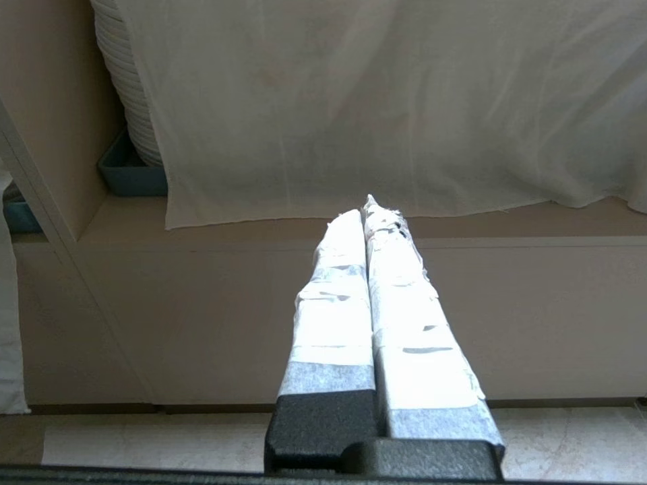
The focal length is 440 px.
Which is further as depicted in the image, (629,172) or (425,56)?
(629,172)

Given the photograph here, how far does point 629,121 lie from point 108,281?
0.615 meters

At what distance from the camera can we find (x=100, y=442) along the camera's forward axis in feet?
2.352

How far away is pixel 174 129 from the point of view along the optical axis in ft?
1.547

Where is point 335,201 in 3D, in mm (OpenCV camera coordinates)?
(14, -48, 503)

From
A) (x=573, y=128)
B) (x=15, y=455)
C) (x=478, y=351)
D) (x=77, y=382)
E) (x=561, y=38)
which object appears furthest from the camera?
(x=15, y=455)

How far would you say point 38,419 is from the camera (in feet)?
2.466

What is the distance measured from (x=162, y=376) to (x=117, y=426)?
18.4 cm

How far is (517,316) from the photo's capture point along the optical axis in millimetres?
547

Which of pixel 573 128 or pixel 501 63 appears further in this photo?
pixel 573 128

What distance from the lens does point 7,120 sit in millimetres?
383

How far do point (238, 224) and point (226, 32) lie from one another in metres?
0.196

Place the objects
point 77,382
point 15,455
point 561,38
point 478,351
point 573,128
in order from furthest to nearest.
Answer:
point 15,455 > point 77,382 > point 478,351 > point 573,128 > point 561,38

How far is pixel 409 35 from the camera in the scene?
1.371 ft

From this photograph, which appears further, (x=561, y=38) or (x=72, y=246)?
(x=72, y=246)

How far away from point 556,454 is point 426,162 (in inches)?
20.17

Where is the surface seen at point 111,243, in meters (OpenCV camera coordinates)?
(-0.232, 0.001, 0.474)

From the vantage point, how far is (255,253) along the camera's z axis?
0.481 meters

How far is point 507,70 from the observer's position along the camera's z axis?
43.7 cm

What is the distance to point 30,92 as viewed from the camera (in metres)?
0.404

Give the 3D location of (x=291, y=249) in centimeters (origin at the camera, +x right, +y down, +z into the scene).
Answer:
(-3.5, 0.8, 47.7)

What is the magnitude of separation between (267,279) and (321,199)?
0.370ft

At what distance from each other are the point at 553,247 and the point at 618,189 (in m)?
0.120
